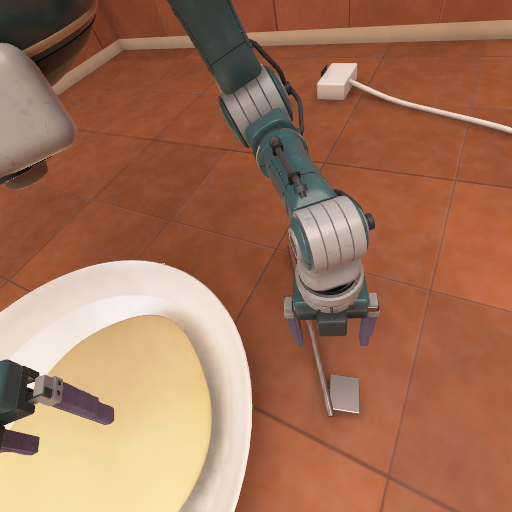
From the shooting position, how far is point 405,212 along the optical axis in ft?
2.502

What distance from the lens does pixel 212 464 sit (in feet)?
1.607

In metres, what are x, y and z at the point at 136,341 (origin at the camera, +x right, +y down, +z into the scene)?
(-0.221, 0.158, 0.589)

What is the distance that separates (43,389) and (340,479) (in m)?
0.430

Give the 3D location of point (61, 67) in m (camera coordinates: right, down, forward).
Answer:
(-0.185, -0.179, 0.302)

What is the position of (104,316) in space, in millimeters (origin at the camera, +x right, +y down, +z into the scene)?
(-338, 135, 710)

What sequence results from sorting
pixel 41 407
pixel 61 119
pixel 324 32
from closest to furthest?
pixel 61 119 → pixel 41 407 → pixel 324 32

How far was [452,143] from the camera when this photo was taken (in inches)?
34.56

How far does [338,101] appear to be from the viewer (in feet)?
3.699

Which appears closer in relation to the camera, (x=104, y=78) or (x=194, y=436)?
(x=194, y=436)

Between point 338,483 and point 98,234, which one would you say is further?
point 98,234

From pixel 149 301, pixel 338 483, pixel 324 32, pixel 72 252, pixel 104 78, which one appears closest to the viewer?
pixel 338 483

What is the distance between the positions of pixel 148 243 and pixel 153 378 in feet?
1.416

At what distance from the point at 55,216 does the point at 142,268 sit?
1.871ft

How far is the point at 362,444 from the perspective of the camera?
49.8 centimetres

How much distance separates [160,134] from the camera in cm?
123.6

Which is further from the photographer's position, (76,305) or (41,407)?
(76,305)

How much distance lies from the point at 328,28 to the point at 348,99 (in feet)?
1.717

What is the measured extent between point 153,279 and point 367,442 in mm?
495

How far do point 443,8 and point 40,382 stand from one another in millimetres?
1625

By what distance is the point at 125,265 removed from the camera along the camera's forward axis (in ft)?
2.242

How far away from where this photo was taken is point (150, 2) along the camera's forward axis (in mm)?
1677

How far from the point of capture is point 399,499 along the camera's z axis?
45.0 cm
